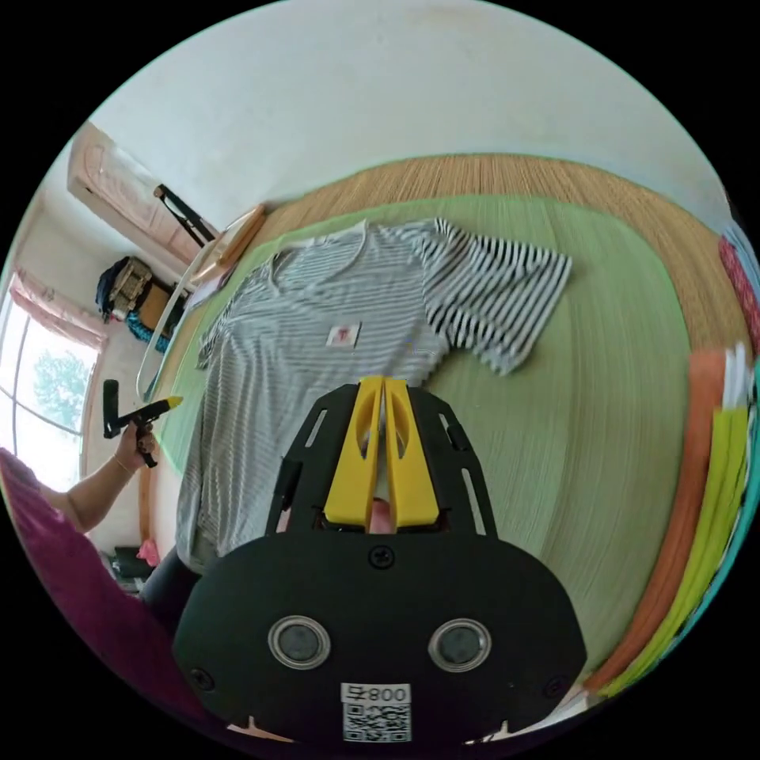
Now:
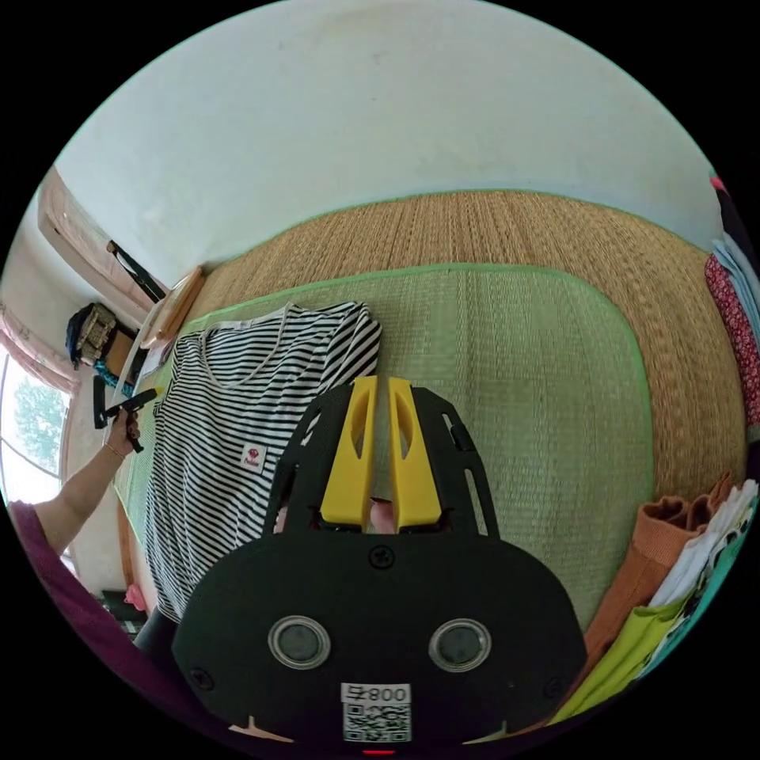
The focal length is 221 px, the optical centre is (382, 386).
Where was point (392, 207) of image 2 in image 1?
[469, 159]
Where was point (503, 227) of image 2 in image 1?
[564, 184]
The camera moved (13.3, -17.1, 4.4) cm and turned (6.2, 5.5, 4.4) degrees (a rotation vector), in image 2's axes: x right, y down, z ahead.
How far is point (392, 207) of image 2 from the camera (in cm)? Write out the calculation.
In image 1: (469, 159)
Lens distortion: too large to triangulate
Depth ≈ 43.7 cm
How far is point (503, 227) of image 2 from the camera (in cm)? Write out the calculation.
In image 1: (564, 184)
Lens distortion: too large to triangulate
Depth ≈ 31.2 cm
